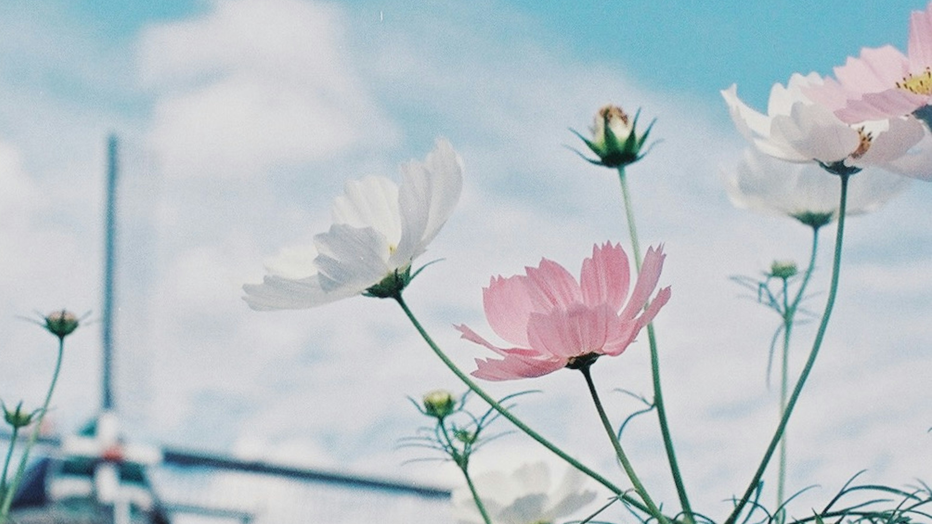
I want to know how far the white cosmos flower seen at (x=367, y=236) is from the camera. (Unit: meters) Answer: 0.705 meters.
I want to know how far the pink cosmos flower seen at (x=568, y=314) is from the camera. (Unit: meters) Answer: 0.664 meters.
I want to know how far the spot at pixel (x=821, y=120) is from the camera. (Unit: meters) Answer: 0.717 meters.
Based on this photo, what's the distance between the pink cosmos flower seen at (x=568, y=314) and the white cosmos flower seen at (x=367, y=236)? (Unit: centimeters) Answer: 8.2 centimeters.
